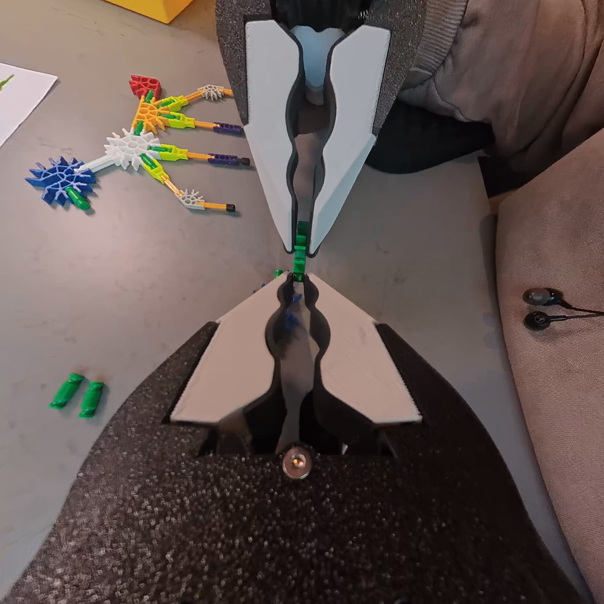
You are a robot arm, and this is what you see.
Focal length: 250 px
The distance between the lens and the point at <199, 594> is 37mm.
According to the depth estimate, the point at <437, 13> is 186mm from the camera.
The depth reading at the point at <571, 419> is 144mm.
